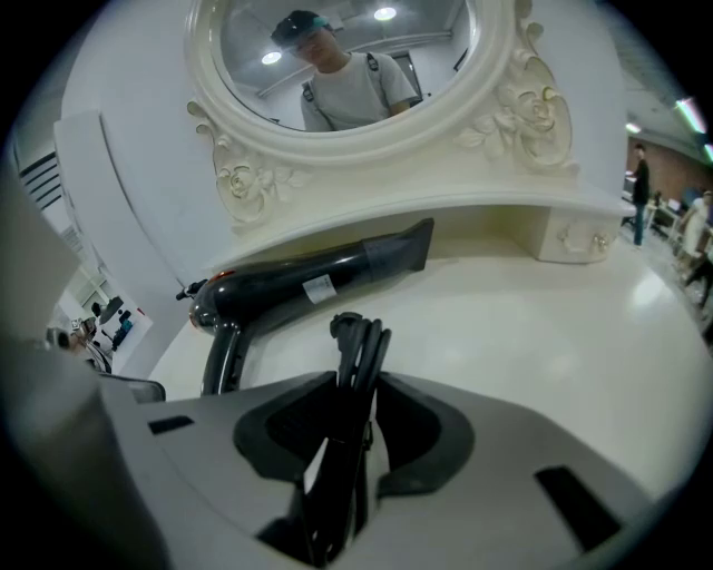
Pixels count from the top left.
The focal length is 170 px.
Input: Depth check: which is nearer the camera, the surface at (462, 316) or the surface at (351, 141)?
Output: The surface at (462, 316)
Input: Between the surface at (351, 141) and the surface at (330, 259), what's the distance? A rough figure will do. Say it as you would aloud.
Output: One hundred eighty-one millimetres
Input: Which is the closer of the two, the surface at (231, 296) or the surface at (469, 385)?
Output: The surface at (469, 385)
Input: From the viewpoint of this shot, is the surface at (330, 259) under 200 millimetres away?
Output: Yes
